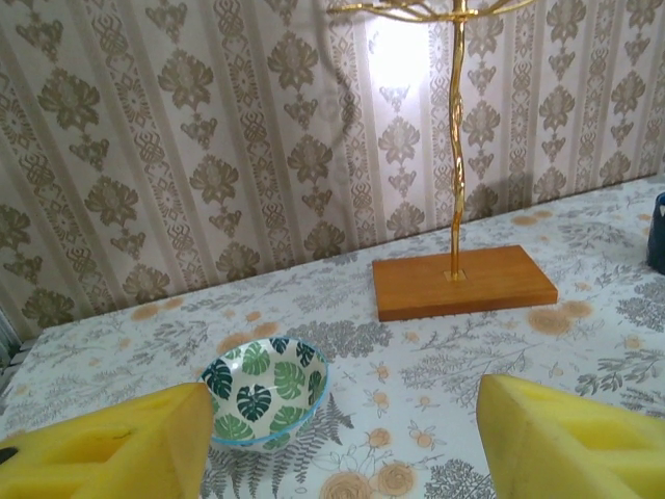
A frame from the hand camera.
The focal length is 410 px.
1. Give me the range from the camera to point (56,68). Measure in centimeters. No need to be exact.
48 centimetres
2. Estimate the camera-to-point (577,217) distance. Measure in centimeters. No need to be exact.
65 centimetres
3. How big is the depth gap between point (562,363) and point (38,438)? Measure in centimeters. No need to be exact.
33 centimetres
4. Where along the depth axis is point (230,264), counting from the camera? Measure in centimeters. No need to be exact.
64 centimetres
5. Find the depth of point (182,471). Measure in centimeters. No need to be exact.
8 centimetres
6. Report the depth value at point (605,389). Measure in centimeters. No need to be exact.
36 centimetres
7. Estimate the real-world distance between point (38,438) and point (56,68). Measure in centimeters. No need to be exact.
56 centimetres
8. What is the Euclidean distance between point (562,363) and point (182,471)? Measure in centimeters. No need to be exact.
41 centimetres
